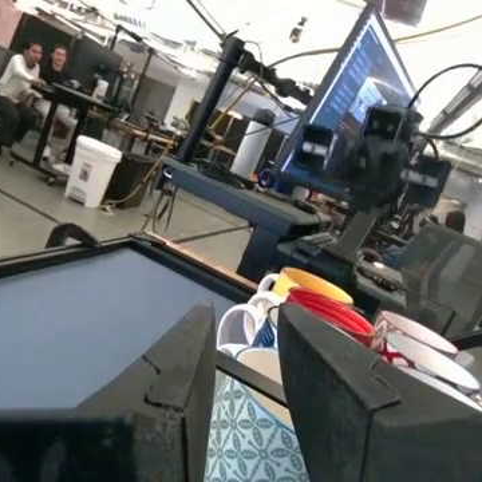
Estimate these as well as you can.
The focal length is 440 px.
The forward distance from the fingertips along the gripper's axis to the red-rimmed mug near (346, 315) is 278 millimeters.
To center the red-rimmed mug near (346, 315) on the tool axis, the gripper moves 123 millimeters to the right and 154 millimeters down.
